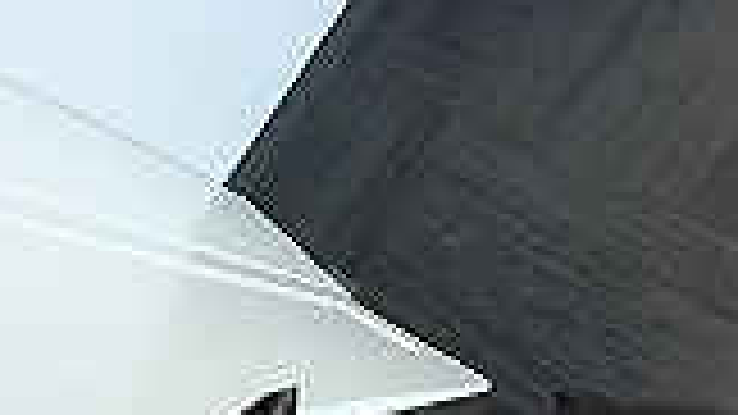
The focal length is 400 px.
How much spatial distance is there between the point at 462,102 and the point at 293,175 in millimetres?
543

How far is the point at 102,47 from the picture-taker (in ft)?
2.897

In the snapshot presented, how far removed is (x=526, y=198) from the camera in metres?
0.889

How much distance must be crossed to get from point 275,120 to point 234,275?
87.8cm

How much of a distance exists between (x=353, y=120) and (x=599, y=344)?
0.835m

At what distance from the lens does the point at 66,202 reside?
1.533 ft

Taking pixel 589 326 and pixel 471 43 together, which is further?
pixel 471 43

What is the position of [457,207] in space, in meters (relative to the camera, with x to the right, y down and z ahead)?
(0.211, 0.000, 0.955)

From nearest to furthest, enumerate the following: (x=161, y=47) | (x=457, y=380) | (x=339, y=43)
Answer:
(x=457, y=380) < (x=161, y=47) < (x=339, y=43)

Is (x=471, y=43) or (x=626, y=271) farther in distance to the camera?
(x=471, y=43)

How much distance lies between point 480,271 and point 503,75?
1.649 ft

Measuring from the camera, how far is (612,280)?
76.5 centimetres

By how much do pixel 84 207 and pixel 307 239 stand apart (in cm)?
67.2

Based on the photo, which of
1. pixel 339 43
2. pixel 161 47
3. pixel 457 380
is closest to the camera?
pixel 457 380

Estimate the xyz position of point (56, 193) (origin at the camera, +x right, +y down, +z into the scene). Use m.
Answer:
(-0.382, -0.017, 0.474)

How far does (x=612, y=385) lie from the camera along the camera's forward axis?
2.330ft

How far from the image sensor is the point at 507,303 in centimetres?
83.3

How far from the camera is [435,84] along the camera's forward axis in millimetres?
1105

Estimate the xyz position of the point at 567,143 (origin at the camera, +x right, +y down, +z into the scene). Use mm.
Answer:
(437, -141, 890)

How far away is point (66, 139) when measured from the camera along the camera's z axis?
698 millimetres

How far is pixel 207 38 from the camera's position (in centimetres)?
102.3

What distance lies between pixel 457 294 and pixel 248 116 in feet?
2.635

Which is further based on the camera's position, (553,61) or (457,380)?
(553,61)
